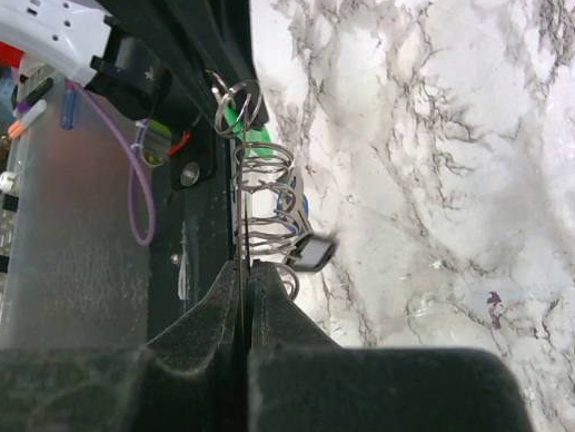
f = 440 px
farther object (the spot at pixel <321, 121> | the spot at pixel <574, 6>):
the spot at pixel <321, 121>
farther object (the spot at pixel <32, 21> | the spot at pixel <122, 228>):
the spot at pixel <122, 228>
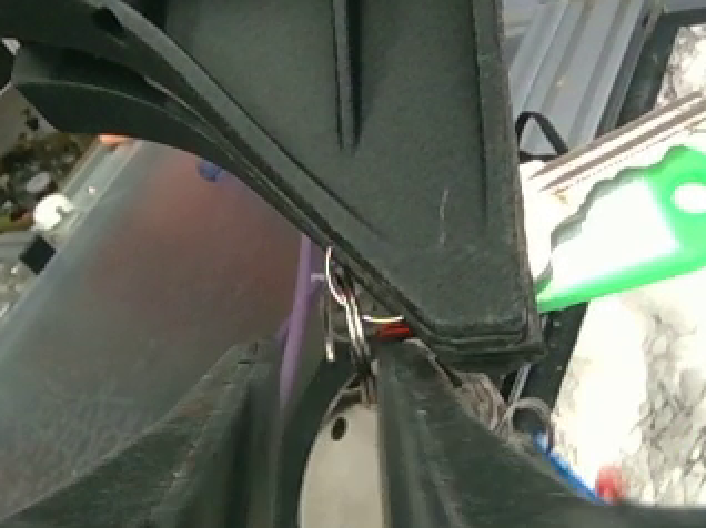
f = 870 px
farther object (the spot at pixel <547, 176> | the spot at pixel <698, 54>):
the spot at pixel <698, 54>
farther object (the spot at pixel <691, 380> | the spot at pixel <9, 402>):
the spot at pixel <9, 402>
